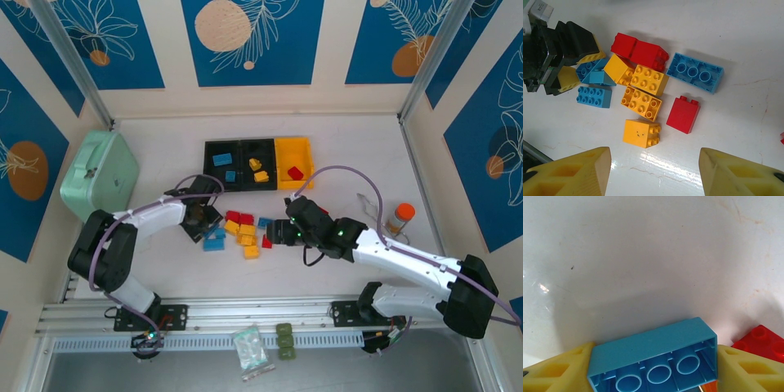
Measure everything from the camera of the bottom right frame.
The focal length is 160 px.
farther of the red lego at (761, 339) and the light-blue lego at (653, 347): red lego
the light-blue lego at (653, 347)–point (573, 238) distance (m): 0.063
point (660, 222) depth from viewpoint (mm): 76
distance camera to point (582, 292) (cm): 8.0
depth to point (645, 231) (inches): 3.0
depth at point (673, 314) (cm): 9.6
